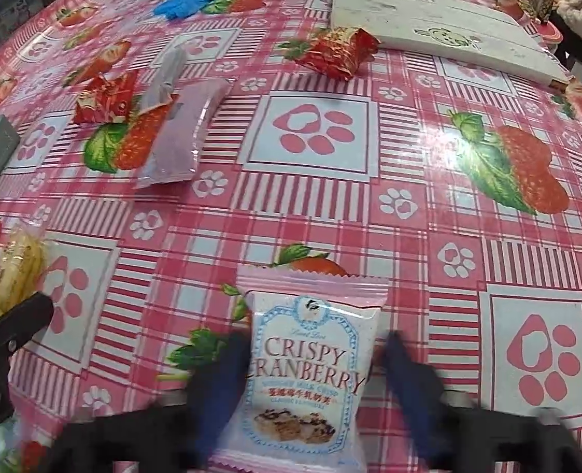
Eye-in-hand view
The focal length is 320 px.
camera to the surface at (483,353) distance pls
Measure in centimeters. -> 10.9 centimeters
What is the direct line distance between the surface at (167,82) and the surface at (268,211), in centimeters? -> 13.3 centimeters
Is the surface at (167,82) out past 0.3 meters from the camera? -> no
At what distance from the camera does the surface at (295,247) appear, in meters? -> 0.139 meters
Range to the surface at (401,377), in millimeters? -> 86 millimeters
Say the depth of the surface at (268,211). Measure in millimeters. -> 149 millimeters
